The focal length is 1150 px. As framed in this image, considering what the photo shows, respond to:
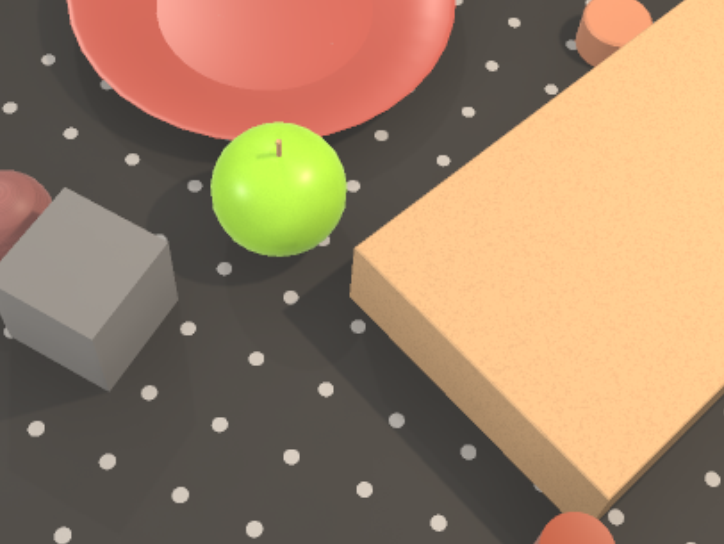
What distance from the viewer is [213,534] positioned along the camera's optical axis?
486 millimetres

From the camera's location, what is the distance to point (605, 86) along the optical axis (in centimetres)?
55.1

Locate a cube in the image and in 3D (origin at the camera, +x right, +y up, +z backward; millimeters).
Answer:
[84,288], at (-113, -6, -478)

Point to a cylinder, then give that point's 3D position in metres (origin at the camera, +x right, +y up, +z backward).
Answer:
(608, 25), at (0.131, 0.131, -0.601)

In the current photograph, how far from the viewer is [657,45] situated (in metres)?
0.57

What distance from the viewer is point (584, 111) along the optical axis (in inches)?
21.39

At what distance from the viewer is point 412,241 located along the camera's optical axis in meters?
0.50

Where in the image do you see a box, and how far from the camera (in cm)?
[637, 245], 50.9 cm

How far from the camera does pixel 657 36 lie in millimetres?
569

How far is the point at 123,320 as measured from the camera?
48.8cm

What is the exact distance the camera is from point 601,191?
522 millimetres
